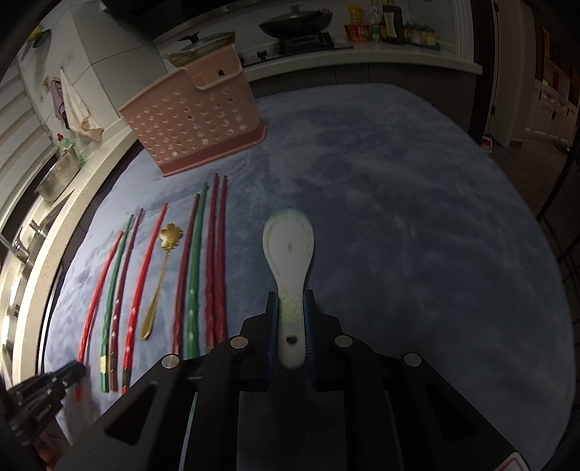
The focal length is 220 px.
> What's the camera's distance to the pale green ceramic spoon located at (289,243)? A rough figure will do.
16 centimeters.
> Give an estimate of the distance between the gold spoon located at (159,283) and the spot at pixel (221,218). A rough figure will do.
9 centimeters.
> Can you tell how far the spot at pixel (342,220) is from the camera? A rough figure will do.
17 centimeters.
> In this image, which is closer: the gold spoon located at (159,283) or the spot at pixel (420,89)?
The gold spoon located at (159,283).
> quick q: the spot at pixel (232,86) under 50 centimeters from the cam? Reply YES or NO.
YES.
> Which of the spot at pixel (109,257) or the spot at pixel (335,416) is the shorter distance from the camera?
The spot at pixel (335,416).
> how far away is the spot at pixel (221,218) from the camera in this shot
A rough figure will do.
20 centimeters.
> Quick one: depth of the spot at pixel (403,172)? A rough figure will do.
18 centimeters.
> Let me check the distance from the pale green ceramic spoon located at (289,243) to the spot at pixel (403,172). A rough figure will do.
12 centimeters.
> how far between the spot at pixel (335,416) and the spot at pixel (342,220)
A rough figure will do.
14 centimeters.
